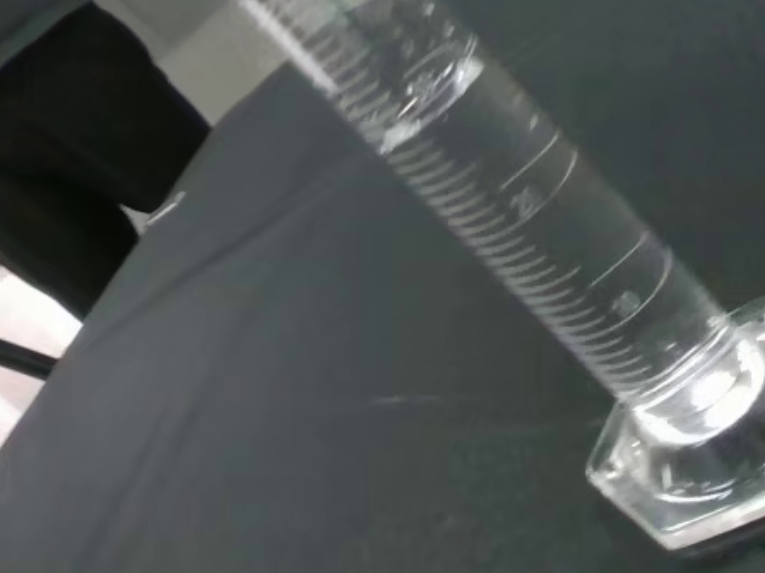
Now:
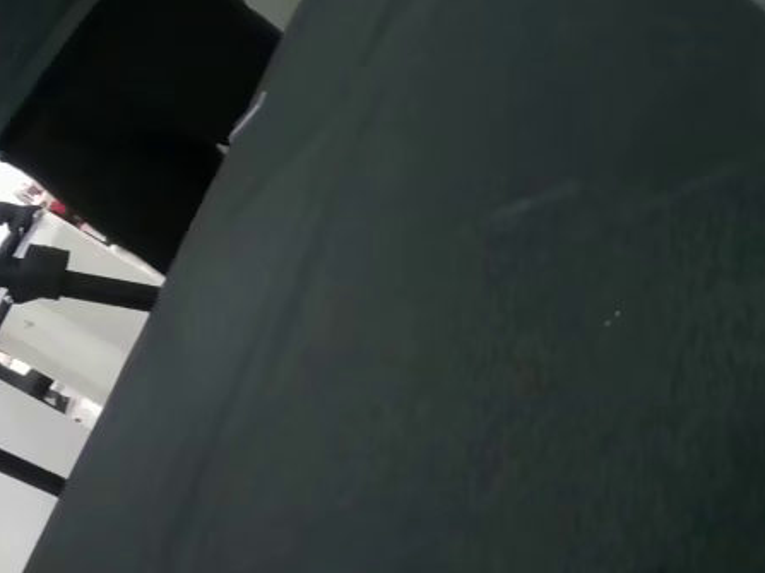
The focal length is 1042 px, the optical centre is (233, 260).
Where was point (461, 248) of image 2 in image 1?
[336, 418]
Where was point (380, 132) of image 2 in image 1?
[285, 281]
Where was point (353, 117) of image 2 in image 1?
[263, 256]
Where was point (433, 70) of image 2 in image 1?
[337, 241]
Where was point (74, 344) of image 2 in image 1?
out of view
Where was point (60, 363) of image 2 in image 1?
out of view
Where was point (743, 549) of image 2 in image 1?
out of view
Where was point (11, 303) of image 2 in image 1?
out of view
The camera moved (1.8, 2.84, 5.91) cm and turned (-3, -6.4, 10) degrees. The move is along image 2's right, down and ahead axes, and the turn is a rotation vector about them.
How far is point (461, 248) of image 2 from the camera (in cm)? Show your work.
In image 1: (336, 418)
Lens distortion: small
Without the rotation = (336, 418) rotated by (3, 6.4, -10) degrees = (475, 335)
Shift in y = 335 - 248 = 87 px
Pixels from centre = 335 - 260 = 75 px
Depth = (focal length * move down - pixels from centre * move ahead) / shift = (1042 * 2.84 - 75 * 5.91) / 87 = (2959.28 - 443.25) / 87 = 2516.03 / 87 = 28.9 cm
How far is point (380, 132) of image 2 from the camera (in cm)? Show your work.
In image 1: (285, 281)
Lens distortion: small
Without the rotation = (285, 281) rotated by (3, 6.4, -10) degrees = (400, 207)
Shift in y = 207 - 132 = 75 px
Pixels from centre = 207 - 260 = -53 px
Depth = (focal length * move down - pixels from centre * move ahead) / shift = (1042 * 2.84 - (-53) * 5.91) / 75 = (2959.28 - (-313.23)) / 75 = 3272.51 / 75 = 43.6 cm
